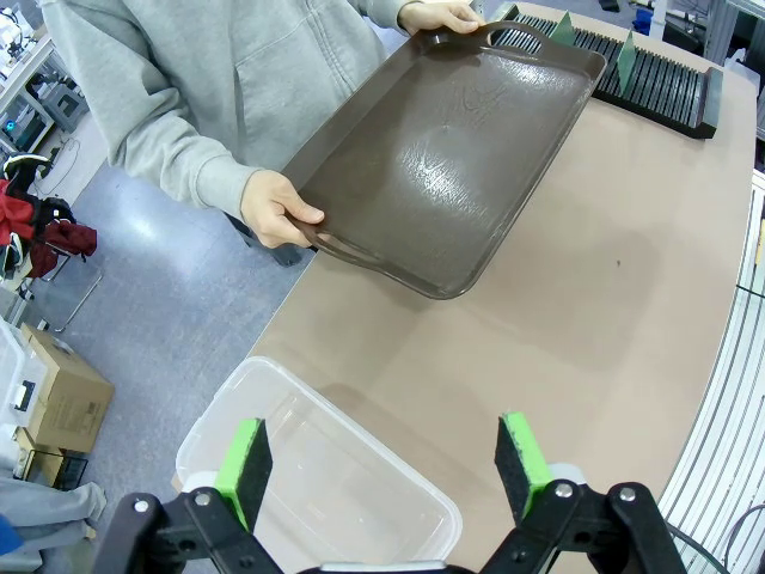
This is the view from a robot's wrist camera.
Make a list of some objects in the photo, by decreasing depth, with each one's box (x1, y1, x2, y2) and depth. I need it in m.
- cardboard box: [22, 325, 114, 453]; 1.512 m
- cardboard box: [14, 427, 63, 487]; 1.452 m
- clear plastic container: [0, 319, 47, 427]; 1.329 m
- black slotted rack: [492, 6, 722, 139]; 0.579 m
- clear plastic container: [176, 358, 461, 573]; 0.525 m

